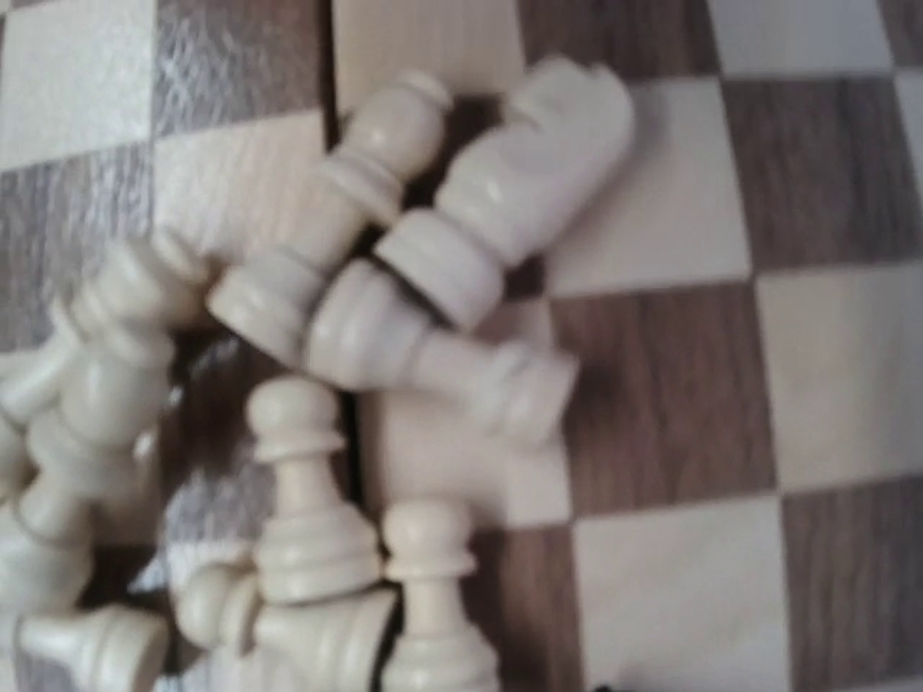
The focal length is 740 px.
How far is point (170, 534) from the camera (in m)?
0.102
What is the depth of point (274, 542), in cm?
8.5
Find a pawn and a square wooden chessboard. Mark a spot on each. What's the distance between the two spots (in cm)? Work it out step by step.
Pawn: at (372, 339), depth ≈ 8.5 cm
Square wooden chessboard: at (713, 534), depth ≈ 9.7 cm
Gap in the image plane ≈ 5.3 cm
Depth gap = 9.7 - 8.5 = 1.2 cm
Distance = sqrt(gap in the image plane^2 + depth gap^2) = sqrt(5.3^2 + 1.2^2) = 5.4 cm
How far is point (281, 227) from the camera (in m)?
0.105
